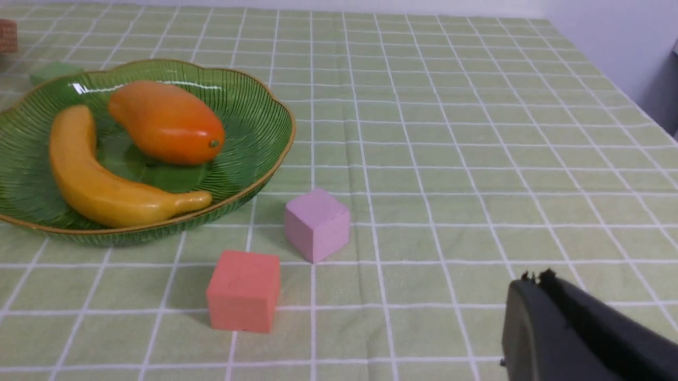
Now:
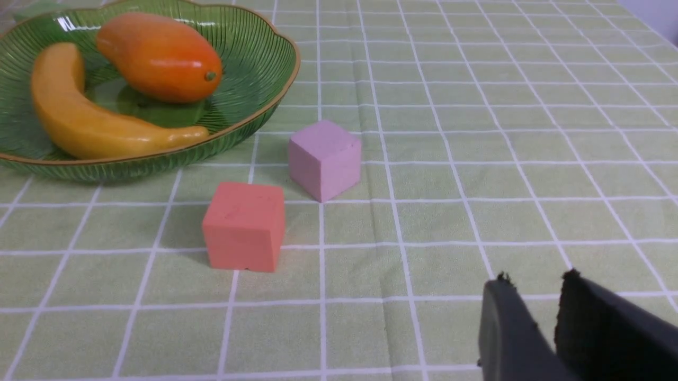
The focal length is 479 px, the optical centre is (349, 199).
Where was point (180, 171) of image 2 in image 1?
[184, 232]
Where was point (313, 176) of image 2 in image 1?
[306, 241]
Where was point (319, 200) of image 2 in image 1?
[311, 261]
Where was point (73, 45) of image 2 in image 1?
[86, 108]
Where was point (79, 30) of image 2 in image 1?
[92, 92]
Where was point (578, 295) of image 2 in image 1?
on the gripper
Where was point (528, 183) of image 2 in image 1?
[501, 246]
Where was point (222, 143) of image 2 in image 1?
[225, 209]
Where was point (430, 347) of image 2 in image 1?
out of view
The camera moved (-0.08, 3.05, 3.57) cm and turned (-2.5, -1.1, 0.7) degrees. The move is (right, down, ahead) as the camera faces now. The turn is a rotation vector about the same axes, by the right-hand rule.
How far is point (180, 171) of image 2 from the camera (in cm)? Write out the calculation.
In image 1: (184, 232)
Lens distortion: small
Corrected for the turn = (184, 232) rotated by (2.5, 1.1, -0.7) degrees = (195, 213)
Parallax in y = 213 - 171 = 42 px
Pixels from centre = 213 - 199 = 14 px
Depth = (focal length * move down - pixels from centre * move ahead) / parallax = (479 * 3.05 - 14 * 3.57) / 42 = (1460.95 - 49.98) / 42 = 1410.97 / 42 = 33.6 cm
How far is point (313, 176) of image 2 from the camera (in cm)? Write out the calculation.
In image 1: (306, 241)
Lens distortion: small
Corrected for the turn = (306, 241) rotated by (2.5, 1.1, -0.7) degrees = (316, 220)
Parallax in y = 220 - 176 = 44 px
Pixels from centre = 220 - 199 = 21 px
Depth = (focal length * move down - pixels from centre * move ahead) / parallax = (479 * 3.05 - 21 * 3.57) / 44 = (1460.95 - 74.97) / 44 = 1385.98 / 44 = 31.5 cm
